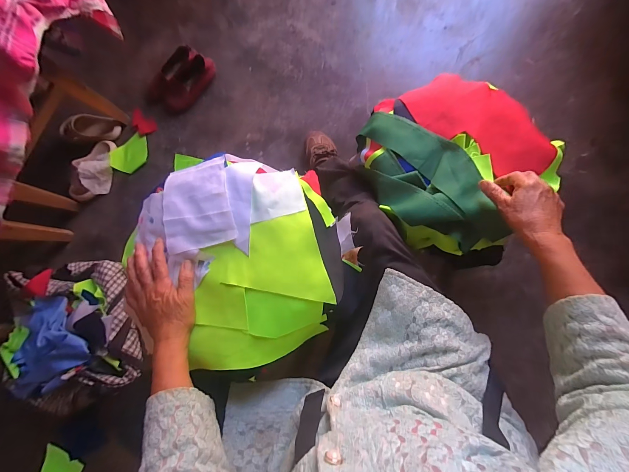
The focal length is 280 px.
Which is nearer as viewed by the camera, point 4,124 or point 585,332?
point 585,332

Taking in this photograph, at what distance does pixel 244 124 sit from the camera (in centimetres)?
94.1

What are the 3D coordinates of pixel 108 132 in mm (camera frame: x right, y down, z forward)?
(-705, -353, 953)

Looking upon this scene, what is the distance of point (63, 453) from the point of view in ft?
2.821

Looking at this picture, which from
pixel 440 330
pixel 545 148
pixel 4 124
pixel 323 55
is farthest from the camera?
pixel 323 55

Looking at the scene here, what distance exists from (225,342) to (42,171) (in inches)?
47.41

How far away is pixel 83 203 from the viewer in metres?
0.938

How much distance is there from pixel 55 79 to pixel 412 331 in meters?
1.095

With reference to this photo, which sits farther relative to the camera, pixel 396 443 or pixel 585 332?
pixel 585 332

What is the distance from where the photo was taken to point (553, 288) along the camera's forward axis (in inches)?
14.47

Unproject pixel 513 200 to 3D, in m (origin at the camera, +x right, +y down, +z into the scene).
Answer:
(0.293, -0.052, 0.412)

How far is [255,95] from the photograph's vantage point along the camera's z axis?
0.942 meters

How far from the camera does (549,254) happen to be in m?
0.369

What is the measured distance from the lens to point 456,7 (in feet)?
3.023

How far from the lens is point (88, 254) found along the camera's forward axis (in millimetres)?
947

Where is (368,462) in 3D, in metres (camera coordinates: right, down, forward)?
(0.048, 0.200, 0.249)

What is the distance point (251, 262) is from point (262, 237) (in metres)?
0.041

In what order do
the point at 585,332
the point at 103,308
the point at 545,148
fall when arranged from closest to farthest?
the point at 585,332 < the point at 545,148 < the point at 103,308

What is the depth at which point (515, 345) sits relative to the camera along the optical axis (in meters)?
0.816

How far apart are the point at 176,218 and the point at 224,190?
8.7 centimetres

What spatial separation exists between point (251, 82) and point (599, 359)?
105.6 cm

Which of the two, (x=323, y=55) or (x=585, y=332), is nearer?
(x=585, y=332)

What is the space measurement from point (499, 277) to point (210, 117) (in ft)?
3.395
